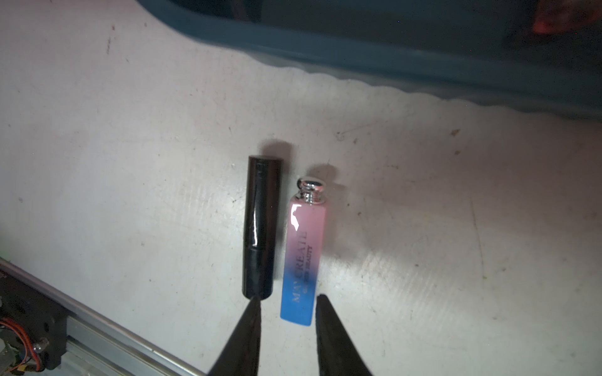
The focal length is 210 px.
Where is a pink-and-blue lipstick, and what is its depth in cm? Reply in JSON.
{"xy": [303, 257], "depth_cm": 11.8}
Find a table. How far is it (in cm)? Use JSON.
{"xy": [130, 147], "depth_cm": 15.5}
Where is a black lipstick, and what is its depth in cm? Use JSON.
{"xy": [261, 225], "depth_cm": 12.2}
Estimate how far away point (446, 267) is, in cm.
11.9
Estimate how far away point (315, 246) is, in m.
0.117
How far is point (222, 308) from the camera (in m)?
0.161
